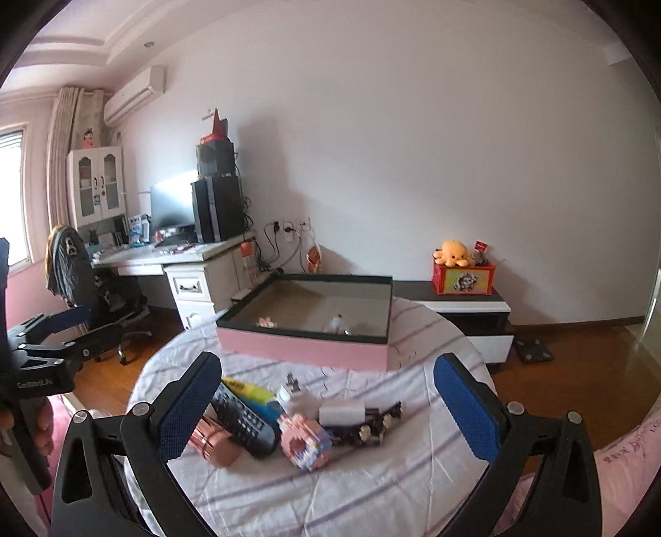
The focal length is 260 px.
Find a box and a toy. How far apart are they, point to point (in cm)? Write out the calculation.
Box: pixel (304, 305), depth ≈ 55.3 cm
Toy: pixel (453, 252), depth ≈ 117.3 cm
Difference in the image plane ≈ 72.2 cm
Depth difference = 117.3 − 55.3 = 62.0 cm
Straight-line distance = √(difference in the image plane² + depth difference²) = √(72.2² + 62.0²) = 95.2 cm
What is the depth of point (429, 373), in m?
0.319
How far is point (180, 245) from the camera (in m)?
1.363
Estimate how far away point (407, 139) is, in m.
1.201
